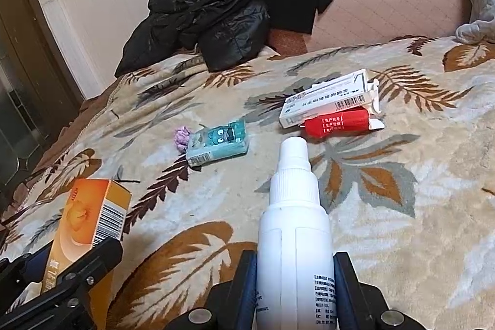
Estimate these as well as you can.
Q: Give me a length estimate for the teal packet.
(A) 0.03 metres (B) 0.16 metres (C) 0.07 metres
A: C
Q: Give me the depth of the teal packet.
(A) 0.75 metres (B) 0.23 metres (C) 0.50 metres (D) 0.34 metres
A: D
